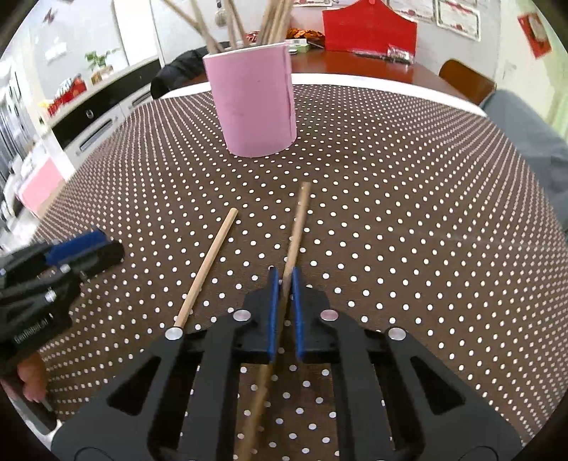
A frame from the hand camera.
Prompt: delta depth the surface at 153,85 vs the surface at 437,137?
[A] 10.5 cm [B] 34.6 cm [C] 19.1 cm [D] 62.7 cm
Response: B

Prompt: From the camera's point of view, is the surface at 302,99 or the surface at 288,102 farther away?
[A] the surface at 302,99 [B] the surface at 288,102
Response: A

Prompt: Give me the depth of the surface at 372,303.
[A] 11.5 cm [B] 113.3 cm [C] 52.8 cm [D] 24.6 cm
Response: A

